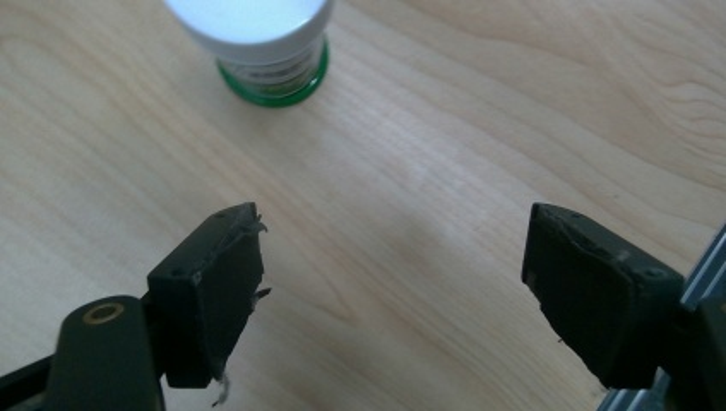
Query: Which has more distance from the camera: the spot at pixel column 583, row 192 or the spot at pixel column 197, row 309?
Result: the spot at pixel column 583, row 192
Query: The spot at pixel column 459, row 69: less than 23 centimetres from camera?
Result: yes
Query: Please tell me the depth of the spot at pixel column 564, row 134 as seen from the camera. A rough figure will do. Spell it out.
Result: fourteen centimetres
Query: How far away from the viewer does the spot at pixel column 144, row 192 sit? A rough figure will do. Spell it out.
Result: thirteen centimetres
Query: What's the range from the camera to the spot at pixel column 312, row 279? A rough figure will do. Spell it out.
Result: thirteen centimetres
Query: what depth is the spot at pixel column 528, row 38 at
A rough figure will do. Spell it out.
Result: fourteen centimetres
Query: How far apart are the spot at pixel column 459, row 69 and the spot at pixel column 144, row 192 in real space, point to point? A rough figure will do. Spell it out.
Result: twelve centimetres
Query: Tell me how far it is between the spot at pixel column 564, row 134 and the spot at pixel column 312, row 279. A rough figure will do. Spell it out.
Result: eleven centimetres
